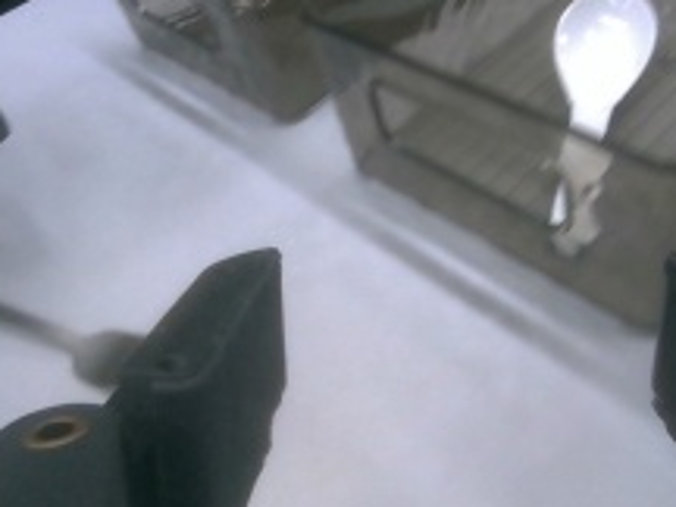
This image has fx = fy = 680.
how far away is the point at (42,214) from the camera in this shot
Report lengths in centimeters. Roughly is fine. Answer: 33cm or so.
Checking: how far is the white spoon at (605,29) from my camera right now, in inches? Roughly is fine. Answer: Looks like 11in.
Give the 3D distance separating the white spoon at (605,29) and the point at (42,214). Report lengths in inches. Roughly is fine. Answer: That's roughly 11in.
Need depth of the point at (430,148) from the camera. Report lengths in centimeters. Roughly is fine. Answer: Looks like 24cm.
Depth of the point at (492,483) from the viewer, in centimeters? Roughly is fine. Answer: Maybe 20cm.
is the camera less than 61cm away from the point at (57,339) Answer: yes
